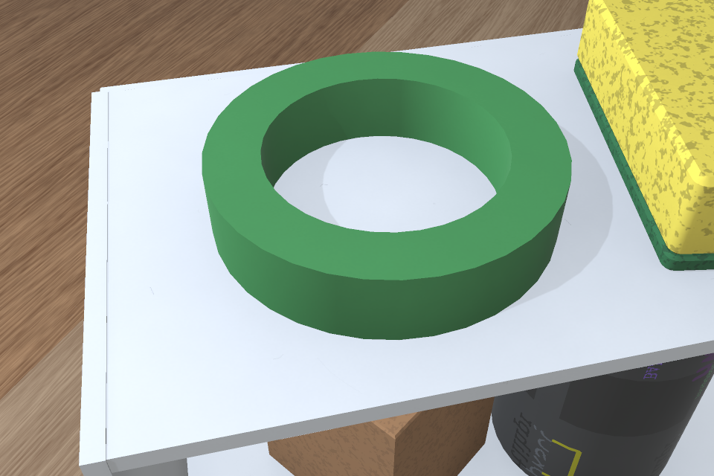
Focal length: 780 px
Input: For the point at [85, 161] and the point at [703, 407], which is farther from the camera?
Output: the point at [85, 161]
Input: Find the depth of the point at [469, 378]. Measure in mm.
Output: approx. 203 mm
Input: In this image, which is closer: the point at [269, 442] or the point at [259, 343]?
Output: the point at [259, 343]
